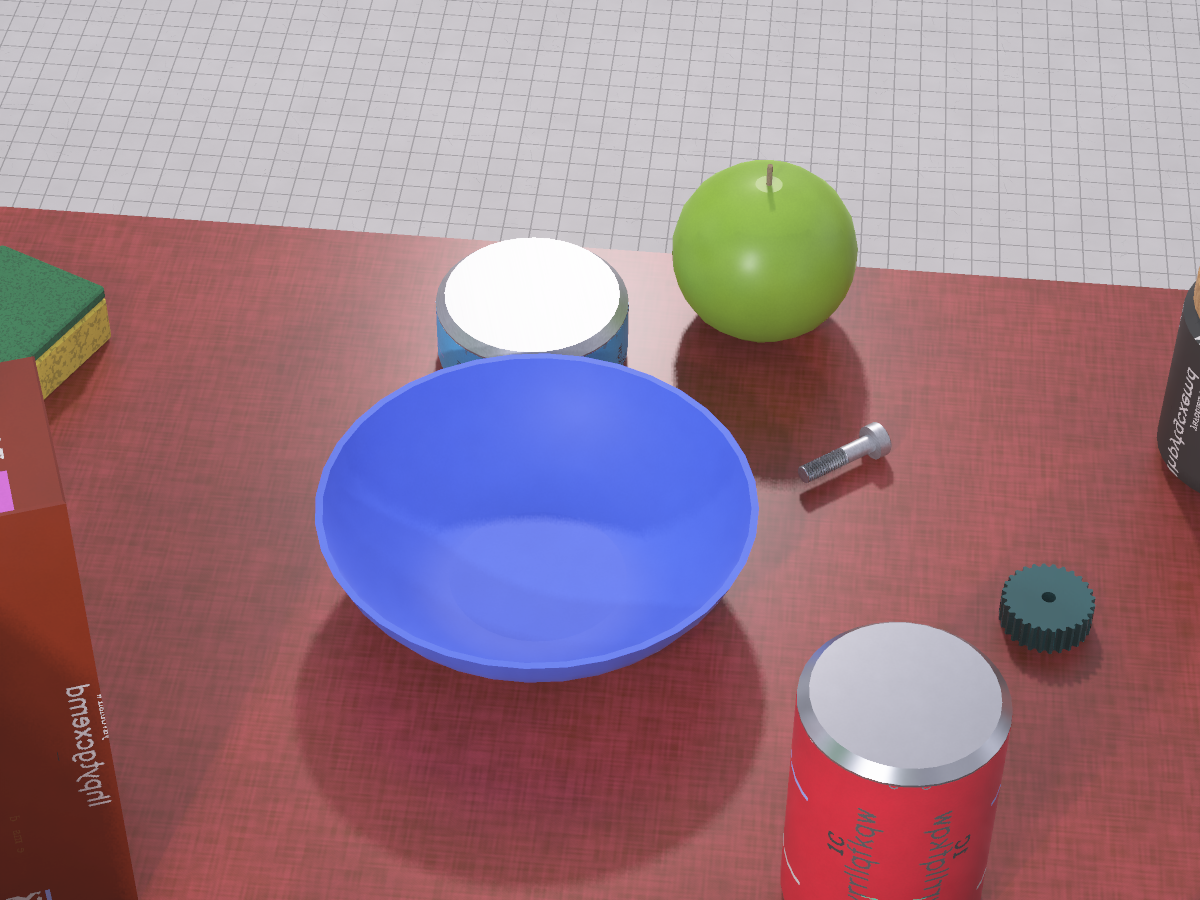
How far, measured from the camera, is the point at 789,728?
1.058 m

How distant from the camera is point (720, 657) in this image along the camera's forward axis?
3.557 feet

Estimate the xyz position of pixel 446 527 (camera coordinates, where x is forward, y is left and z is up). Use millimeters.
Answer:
(1128, 64, -32)

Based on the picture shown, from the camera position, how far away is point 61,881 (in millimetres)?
975

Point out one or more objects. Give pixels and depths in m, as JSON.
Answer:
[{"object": "bowl", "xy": [536, 516], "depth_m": 1.135}]

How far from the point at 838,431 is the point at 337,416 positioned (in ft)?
0.718

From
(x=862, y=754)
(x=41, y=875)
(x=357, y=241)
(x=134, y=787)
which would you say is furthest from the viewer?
(x=357, y=241)

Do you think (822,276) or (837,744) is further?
(822,276)

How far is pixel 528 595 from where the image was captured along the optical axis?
1.102 meters

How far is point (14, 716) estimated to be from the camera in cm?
91.0

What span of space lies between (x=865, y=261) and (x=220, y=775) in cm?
166.5

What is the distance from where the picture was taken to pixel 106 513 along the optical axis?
1.139 metres

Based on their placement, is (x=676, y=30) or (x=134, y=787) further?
(x=676, y=30)

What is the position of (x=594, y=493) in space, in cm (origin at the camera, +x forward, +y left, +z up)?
(114.1, 0.2, -1.8)

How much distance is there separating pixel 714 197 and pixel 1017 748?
285mm

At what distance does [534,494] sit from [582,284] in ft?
0.352

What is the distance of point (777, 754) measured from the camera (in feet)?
3.440

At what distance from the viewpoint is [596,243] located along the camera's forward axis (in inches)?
103.95
